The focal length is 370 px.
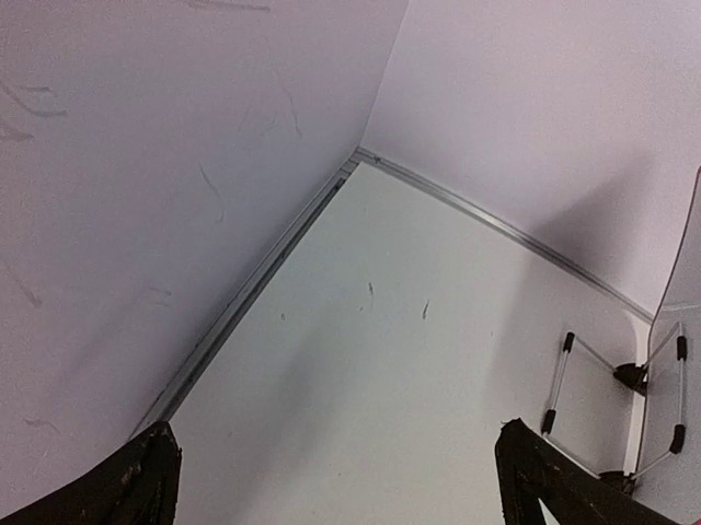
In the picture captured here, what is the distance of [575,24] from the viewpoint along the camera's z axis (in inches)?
12.98

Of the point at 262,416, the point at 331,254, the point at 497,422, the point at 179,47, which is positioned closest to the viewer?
the point at 179,47

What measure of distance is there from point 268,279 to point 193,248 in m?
0.144

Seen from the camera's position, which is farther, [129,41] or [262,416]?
[262,416]

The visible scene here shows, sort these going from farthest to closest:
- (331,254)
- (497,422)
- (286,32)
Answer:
(331,254) → (497,422) → (286,32)

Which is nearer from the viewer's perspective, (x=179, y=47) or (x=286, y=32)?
(x=179, y=47)

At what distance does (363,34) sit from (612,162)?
0.383 m

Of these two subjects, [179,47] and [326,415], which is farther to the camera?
[326,415]

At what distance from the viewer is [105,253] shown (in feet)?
0.487

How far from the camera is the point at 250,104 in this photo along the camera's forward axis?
209 mm

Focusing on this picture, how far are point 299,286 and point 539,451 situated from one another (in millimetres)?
312

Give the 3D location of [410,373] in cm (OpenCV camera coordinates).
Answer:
(6.5, 11.2, 33.8)

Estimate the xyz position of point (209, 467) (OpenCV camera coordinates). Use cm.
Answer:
(-10.2, 16.4, 24.5)

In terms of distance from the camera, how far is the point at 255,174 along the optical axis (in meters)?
0.268

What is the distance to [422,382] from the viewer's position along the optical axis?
0.334 meters

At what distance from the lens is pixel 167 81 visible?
0.135 m

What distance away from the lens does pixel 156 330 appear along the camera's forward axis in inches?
8.77

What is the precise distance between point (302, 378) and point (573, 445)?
303mm

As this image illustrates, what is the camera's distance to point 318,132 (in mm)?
352

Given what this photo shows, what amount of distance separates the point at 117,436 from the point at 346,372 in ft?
0.665

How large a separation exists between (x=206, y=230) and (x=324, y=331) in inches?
6.26

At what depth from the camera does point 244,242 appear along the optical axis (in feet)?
1.019

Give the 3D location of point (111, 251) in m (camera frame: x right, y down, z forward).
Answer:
(-0.107, -0.002, 0.151)
